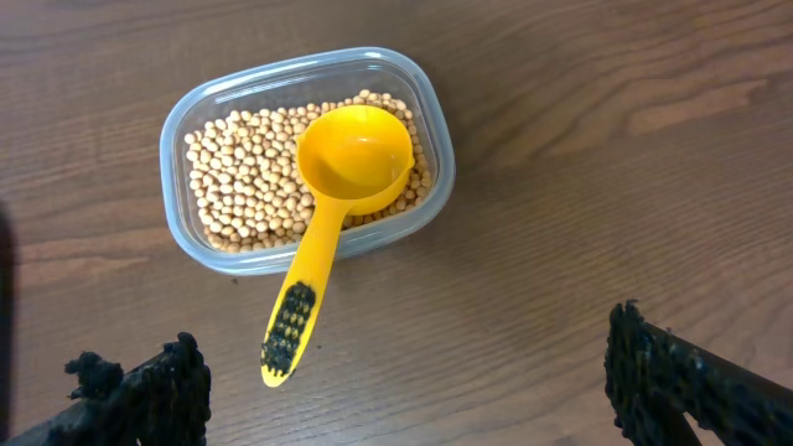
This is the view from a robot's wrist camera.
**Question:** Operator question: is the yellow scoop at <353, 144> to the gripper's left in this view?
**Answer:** yes

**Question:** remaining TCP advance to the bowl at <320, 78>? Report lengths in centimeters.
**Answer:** 18.8 cm

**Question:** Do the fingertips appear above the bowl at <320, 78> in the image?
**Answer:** no

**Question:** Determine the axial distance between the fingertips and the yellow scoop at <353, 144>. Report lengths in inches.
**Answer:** 6.7 in

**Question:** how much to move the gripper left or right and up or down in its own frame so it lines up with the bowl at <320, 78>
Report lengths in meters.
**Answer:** 0.045 m to the left, 0.048 m up

